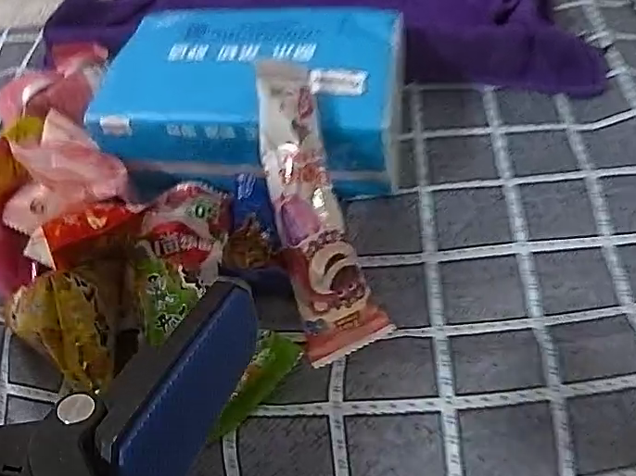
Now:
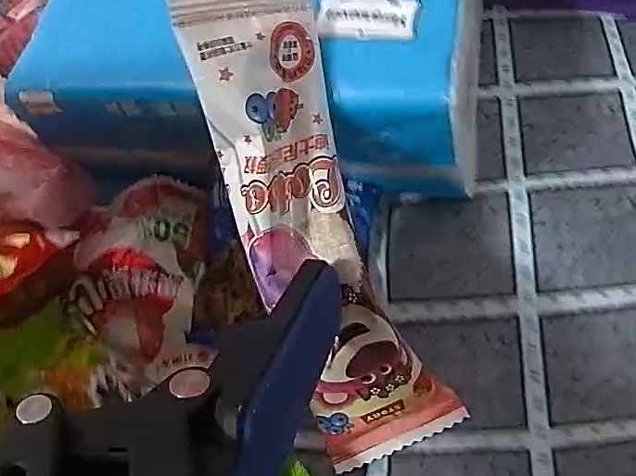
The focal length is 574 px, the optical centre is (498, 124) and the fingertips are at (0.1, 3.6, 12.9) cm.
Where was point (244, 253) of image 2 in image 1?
[268, 217]
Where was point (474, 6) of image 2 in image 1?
[398, 81]
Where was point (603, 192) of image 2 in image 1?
[477, 191]
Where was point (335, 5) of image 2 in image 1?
[318, 74]
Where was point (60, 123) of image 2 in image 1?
[129, 141]
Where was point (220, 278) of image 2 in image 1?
[241, 238]
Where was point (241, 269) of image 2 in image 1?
[257, 233]
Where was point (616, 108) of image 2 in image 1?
[487, 144]
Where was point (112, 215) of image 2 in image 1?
[161, 203]
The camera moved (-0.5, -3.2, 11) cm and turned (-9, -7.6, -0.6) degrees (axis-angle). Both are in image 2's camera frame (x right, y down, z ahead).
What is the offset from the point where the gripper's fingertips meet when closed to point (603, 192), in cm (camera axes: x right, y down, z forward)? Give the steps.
In image 1: (477, 191)
Lens distortion: small
Corrected for the turn = (477, 191) rotated by (9, 7.6, 0.6) degrees = (553, 101)
Disparity in y = 101 - 192 = -91 px
Pixels from centre = 101 - 124 = -23 px
Depth = (focal length * move down - pixels from centre * move ahead) / disparity = (574 * (-3.2) - (-23) * 11) / (-91) = (-1836.8 - (-253)) / (-91) = -1583.8 / (-91) = 17.4 cm
Right of the camera = (x - centre x) * depth / focal length = (603 - 498) * 17.4 / 574 = 3.2 cm
Down from the camera = (y - centre y) * depth / focal length = (192 - 124) * 17.4 / 574 = 2.1 cm
Offset = (right, down, depth) - fingertips = (3.2, 2.1, 17.4) - (0.1, 3.6, 12.9) = (3.1, -1.5, 4.5) cm
If I closed now, would that point be between the fingertips? no
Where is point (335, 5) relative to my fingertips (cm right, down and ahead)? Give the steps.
In image 1: (318, 74)
Lens distortion: small
Corrected for the turn = (318, 74) rotated by (9, 7.6, 0.6) degrees = (396, -17)
Disparity in x = 396 - 335 = 61 px
Pixels from centre = 396 - 498 = -102 px
Depth = (focal length * move right - pixels from centre * move ahead) / disparity = (574 * (-0.5) - (-102) * 11) / 61 = (-287 - (-1122)) / 61 = 835 / 61 = 13.7 cm
Right of the camera ~ -4.1 cm
Down from the camera ~ -3.0 cm
Offset = (right, down, depth) - fingertips = (-4.1, -3.0, 13.7) - (0.1, 3.6, 12.9) = (-4.2, -6.6, 0.8) cm
If I closed now, would that point be between the fingertips? no
